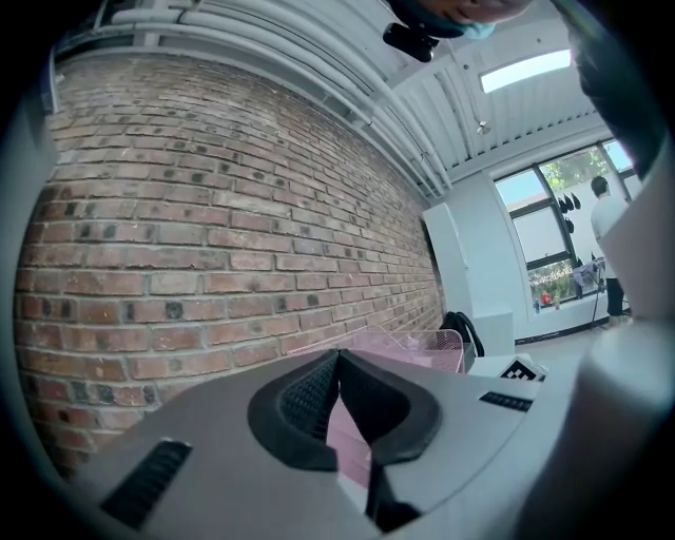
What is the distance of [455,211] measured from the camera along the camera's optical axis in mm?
2133

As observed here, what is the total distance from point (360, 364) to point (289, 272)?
405mm

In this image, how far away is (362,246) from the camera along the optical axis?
733 mm

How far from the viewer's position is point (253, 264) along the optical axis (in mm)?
388

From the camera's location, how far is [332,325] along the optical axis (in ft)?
1.677

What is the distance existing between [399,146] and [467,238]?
1699 mm

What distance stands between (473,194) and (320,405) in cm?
313.1

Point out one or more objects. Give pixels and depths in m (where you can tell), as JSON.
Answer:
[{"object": "person", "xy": [606, 237]}, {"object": "bright window", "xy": [554, 228]}, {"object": "pink wire desk organizer", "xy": [417, 342]}, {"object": "black bag", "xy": [466, 329], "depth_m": 0.826}, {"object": "brick wall", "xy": [211, 232], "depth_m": 0.328}]

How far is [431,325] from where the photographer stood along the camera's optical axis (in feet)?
3.747

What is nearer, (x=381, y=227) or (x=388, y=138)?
(x=381, y=227)

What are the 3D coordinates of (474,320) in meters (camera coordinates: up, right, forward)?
(-0.452, 1.243, 1.149)

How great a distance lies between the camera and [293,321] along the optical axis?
1.396ft

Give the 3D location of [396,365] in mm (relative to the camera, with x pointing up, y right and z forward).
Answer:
(-54, 34, 80)

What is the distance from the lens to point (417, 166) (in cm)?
165.8

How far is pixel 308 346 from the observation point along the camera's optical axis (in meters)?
0.431

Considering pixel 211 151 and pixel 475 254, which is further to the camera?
pixel 475 254

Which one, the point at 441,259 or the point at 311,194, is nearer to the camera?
the point at 311,194

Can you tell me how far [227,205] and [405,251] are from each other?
1063 mm
